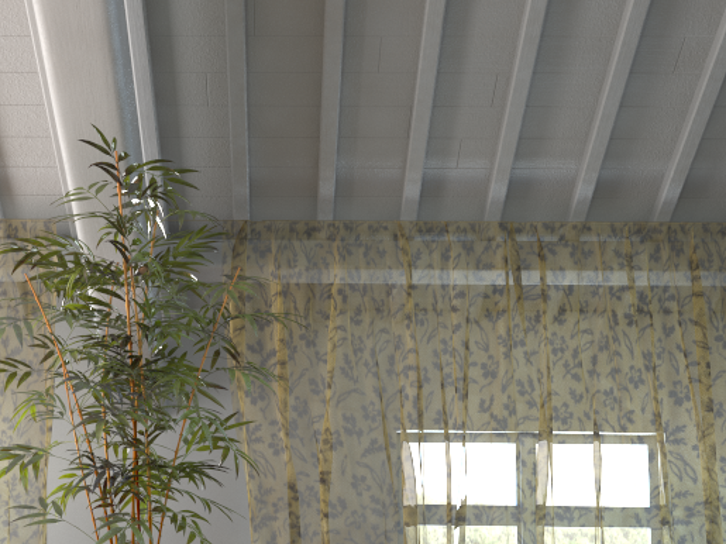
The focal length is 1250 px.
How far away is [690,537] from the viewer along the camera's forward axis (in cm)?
1133

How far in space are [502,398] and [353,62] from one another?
6656 mm

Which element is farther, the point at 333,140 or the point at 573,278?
the point at 573,278

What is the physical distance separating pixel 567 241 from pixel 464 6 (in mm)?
6827

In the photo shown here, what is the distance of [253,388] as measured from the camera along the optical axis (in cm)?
1264

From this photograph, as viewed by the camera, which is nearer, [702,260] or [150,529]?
[150,529]

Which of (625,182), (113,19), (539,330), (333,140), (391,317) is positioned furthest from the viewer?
(391,317)

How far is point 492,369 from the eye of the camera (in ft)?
39.5

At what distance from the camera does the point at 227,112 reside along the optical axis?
5945mm

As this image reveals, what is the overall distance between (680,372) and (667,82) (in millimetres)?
6254

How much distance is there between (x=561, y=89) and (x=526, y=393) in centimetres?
629

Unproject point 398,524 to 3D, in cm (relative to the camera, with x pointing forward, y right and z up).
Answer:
(1136, 32, -231)

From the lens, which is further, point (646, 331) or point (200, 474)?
point (646, 331)

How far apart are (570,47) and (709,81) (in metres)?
0.66

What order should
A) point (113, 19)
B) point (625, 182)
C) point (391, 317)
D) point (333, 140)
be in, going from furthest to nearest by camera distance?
point (391, 317)
point (625, 182)
point (333, 140)
point (113, 19)

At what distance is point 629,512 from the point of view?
11.5 m

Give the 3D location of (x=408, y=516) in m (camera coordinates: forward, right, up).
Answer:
(15.64, 0.57, -3.07)

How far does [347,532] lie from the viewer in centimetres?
1174

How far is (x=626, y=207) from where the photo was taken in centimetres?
657

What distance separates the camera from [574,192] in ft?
21.1

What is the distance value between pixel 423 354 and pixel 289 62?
6754 millimetres

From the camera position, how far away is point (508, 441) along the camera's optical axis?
1178 cm

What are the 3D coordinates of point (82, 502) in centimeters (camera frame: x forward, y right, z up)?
(679, -156, -128)
